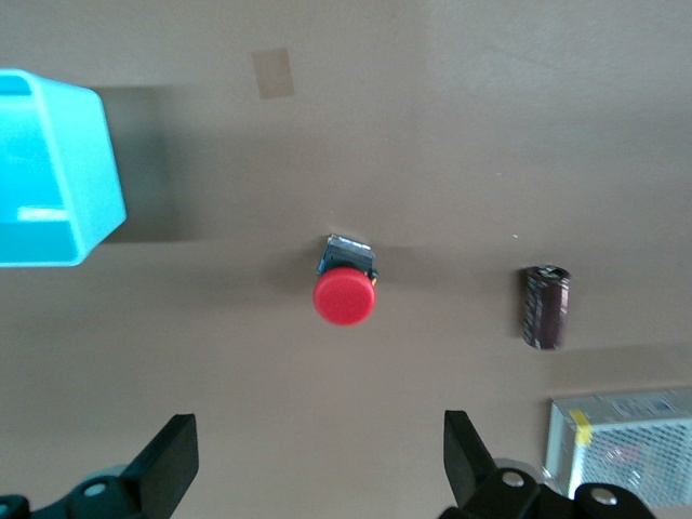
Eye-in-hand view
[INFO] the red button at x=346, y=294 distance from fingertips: 101 mm.
